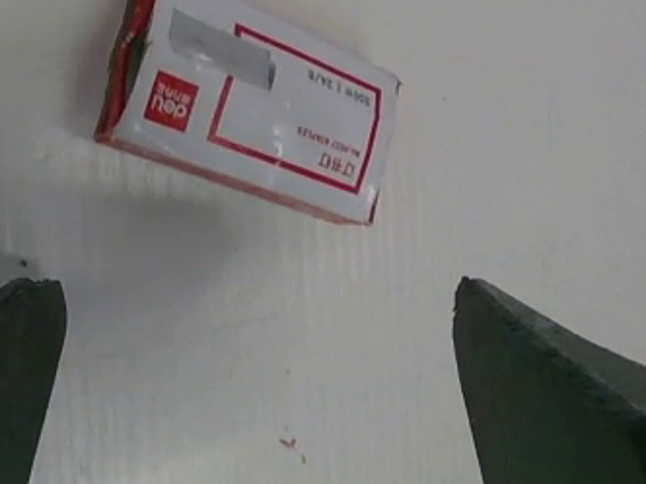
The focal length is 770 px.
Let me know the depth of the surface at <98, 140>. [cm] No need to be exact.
15 centimetres.
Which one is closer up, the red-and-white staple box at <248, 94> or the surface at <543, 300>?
The red-and-white staple box at <248, 94>.
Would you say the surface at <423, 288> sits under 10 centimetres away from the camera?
No.
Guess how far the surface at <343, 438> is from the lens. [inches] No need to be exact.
8 inches.
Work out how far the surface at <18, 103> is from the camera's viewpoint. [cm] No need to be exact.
14 centimetres.
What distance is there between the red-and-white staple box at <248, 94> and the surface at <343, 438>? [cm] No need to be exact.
10 centimetres.
